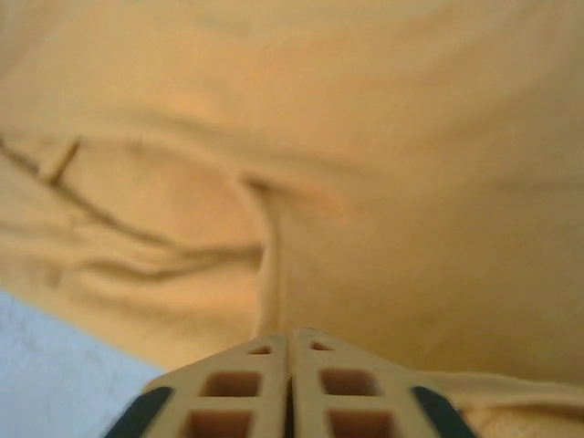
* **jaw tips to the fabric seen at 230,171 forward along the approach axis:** 0.133 meters
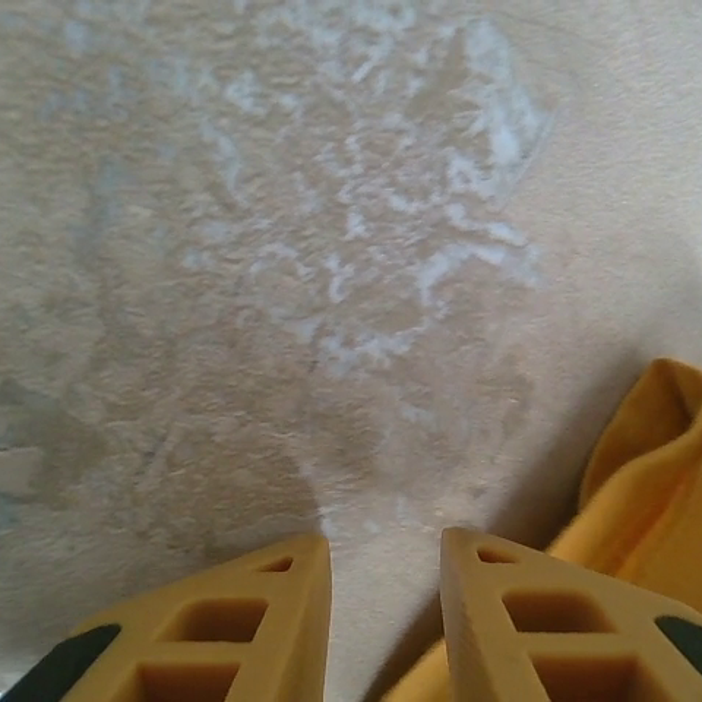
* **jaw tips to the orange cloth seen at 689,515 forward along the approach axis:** 0.014 meters
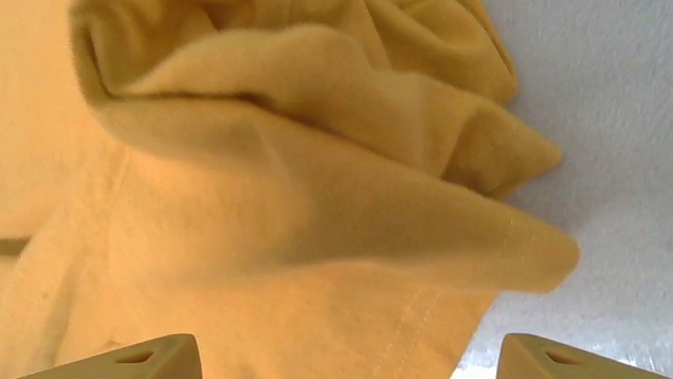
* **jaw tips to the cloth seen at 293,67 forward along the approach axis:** 0.023 meters
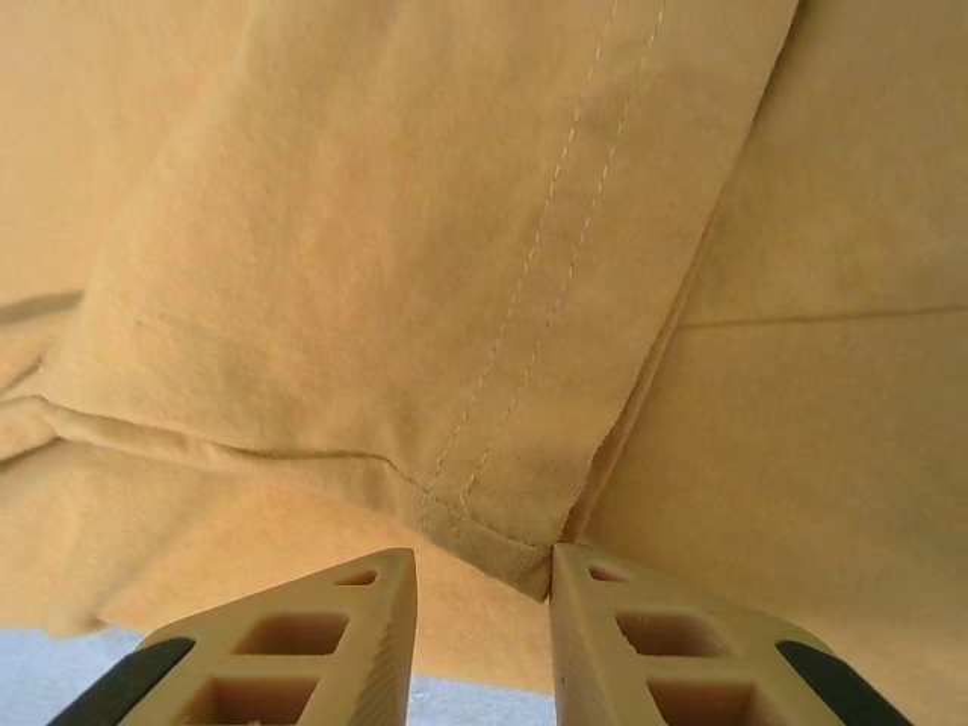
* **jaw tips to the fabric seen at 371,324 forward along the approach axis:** 0.019 meters
